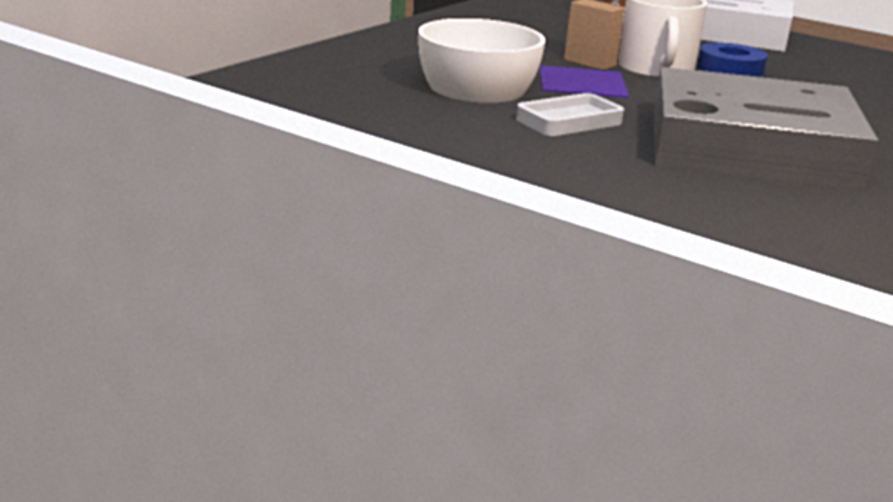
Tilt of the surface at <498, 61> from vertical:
4°
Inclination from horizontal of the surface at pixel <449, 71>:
77°
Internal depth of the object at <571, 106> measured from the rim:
0.8 centimeters
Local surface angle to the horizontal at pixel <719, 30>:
90°
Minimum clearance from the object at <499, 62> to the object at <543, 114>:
3.2 centimeters
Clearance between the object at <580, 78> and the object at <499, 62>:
1.4 centimeters
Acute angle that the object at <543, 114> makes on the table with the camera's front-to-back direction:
54°
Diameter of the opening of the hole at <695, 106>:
3.5 centimeters
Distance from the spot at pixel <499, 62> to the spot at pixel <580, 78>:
13.4 centimeters
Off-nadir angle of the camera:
65°
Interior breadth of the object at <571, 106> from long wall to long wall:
3.9 centimeters
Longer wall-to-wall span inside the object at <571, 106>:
7.4 centimeters
